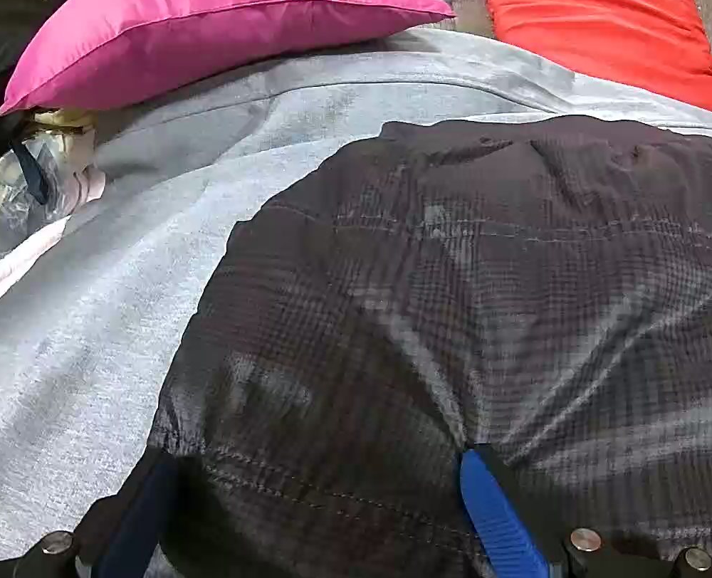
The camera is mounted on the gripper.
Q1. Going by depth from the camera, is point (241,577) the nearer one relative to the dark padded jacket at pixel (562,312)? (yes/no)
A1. yes

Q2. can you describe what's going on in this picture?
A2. a gripper with blue pads is up against a dark, wrinkled piece of fabric with stitched seams, spread over a light grey cloth. a bright pink cushion-like item and a red one sit along the top edge. there's also some clear plastic and other clutter over on the left.

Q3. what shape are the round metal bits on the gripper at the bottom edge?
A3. small flat discs

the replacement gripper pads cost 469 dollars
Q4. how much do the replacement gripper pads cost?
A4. they cost 469 dollars.

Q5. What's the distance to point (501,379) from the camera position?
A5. Maybe 12.8 centimetres.

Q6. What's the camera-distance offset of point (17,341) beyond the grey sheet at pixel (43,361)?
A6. Around 3.0 centimetres, I think.

